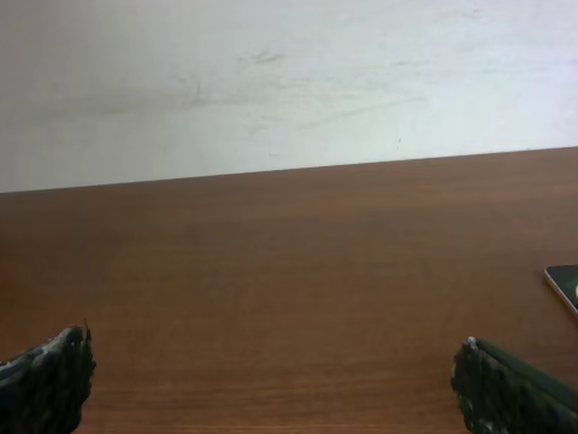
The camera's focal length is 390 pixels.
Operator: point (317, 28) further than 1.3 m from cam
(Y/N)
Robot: N
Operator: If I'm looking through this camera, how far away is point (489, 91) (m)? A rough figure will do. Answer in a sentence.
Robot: It's 0.56 m away.
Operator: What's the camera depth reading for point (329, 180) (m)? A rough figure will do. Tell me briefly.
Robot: 0.58 m, roughly.
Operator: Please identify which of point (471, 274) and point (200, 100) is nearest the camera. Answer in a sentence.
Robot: Point (471, 274) is closest.
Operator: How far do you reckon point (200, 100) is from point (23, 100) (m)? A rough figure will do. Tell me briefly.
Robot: About 0.27 m apart.
